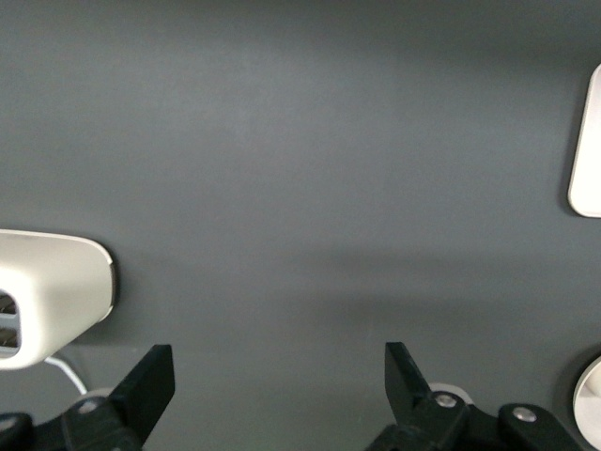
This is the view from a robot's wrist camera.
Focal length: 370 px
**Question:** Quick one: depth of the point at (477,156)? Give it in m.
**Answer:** ~0.524 metres.

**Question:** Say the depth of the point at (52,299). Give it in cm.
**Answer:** ~42.7 centimetres.

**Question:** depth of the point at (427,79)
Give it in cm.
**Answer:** ~50.7 centimetres.

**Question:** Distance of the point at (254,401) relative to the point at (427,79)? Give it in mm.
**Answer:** ~565 millimetres.

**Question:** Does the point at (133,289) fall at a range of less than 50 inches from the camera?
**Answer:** Yes.

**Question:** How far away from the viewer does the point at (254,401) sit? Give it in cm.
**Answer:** ~60.0 centimetres.

